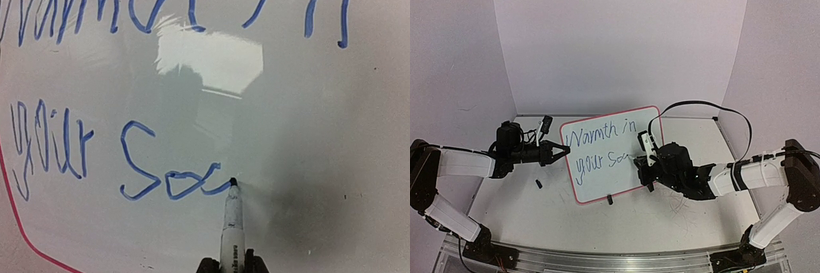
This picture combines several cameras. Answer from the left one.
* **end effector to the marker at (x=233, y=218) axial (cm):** 2.4
